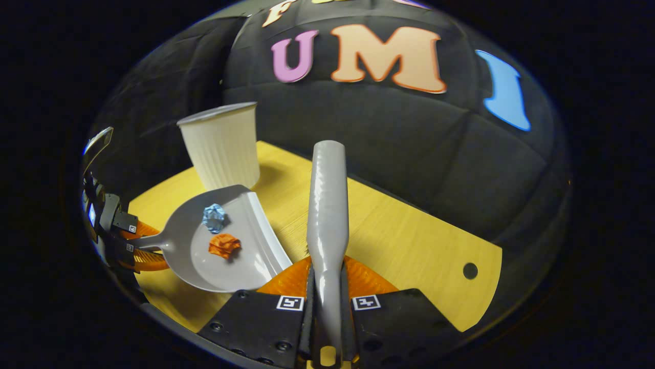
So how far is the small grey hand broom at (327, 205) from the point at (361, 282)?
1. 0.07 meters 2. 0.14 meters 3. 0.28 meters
1. 0.07 meters
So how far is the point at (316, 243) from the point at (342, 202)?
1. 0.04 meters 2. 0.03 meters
1. 0.04 meters
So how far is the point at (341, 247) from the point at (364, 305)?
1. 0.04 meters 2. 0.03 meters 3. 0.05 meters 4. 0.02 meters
3. 0.05 meters
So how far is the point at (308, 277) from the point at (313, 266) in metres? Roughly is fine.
0.01 meters
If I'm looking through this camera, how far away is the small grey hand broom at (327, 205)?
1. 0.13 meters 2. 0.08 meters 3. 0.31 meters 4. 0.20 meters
1. 0.13 meters
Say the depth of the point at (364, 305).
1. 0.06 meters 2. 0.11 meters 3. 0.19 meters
1. 0.06 meters
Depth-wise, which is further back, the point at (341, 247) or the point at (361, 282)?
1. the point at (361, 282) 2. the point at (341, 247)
2. the point at (341, 247)
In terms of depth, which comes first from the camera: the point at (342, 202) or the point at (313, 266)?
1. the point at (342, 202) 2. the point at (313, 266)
2. the point at (313, 266)
